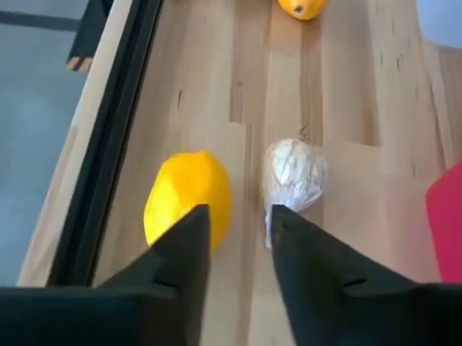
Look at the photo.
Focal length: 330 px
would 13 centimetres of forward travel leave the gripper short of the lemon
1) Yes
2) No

2

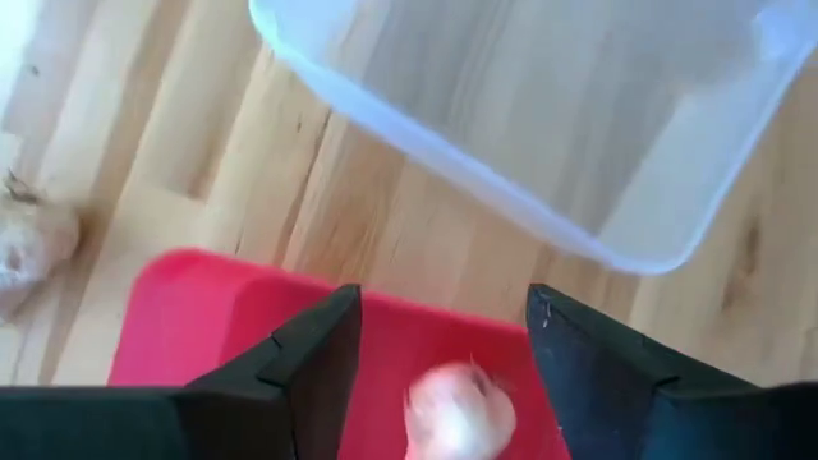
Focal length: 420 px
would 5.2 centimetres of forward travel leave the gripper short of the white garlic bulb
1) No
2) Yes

1

